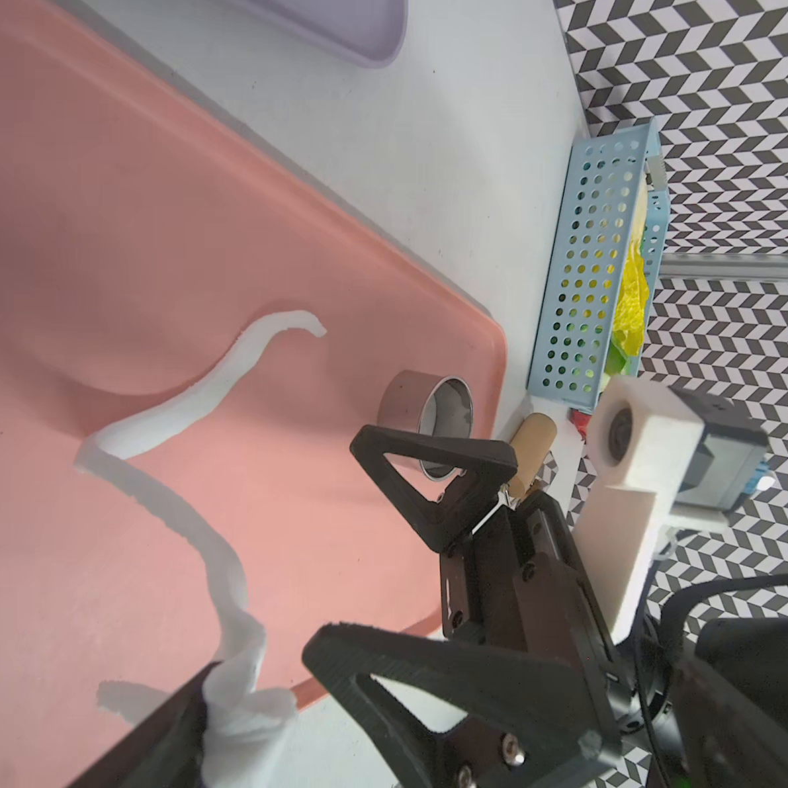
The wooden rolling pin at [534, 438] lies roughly 436 mm from the fingertips.
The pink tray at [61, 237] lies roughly 179 mm from the fingertips.
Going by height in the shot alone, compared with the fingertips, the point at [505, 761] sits lower.
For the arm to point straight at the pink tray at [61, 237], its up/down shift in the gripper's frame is 67 mm up.
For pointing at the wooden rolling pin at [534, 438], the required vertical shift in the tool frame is down.
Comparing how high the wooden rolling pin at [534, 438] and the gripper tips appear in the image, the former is higher.
